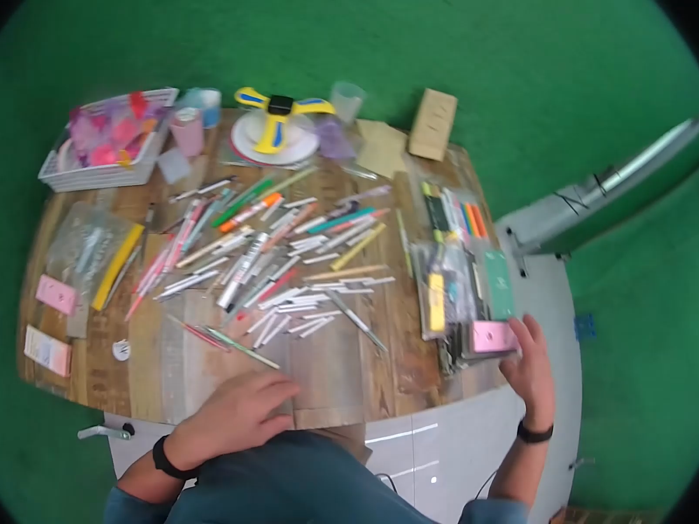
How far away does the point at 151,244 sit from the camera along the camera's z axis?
0.386m

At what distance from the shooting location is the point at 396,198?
0.573 m

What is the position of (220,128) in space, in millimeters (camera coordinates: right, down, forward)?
(-291, -307, 510)

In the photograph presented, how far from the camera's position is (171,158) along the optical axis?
443 millimetres

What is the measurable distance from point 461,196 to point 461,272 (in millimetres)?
251

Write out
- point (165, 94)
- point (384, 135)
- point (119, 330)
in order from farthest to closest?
point (384, 135) > point (165, 94) > point (119, 330)

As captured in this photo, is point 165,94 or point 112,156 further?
point 165,94

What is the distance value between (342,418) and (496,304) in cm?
35.5

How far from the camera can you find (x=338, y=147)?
1.887ft

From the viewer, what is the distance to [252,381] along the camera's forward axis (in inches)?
11.51

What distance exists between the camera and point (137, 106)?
0.391m

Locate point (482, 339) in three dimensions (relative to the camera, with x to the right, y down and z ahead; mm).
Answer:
(227, 129, 404)

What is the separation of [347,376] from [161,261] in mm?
372

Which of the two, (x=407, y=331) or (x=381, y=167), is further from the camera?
(x=381, y=167)

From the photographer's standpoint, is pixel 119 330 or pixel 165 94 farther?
pixel 165 94

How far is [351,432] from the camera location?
0.485 m

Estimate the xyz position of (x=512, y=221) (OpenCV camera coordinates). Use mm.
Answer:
(1346, -336, 1909)

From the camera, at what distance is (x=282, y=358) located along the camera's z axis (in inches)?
15.64

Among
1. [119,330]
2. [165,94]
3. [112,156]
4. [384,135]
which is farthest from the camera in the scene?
[384,135]

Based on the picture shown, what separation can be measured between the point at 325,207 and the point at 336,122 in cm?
23.5

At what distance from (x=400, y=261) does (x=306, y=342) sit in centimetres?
23.6

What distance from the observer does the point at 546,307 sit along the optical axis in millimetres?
1670

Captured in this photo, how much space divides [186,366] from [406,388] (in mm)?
370
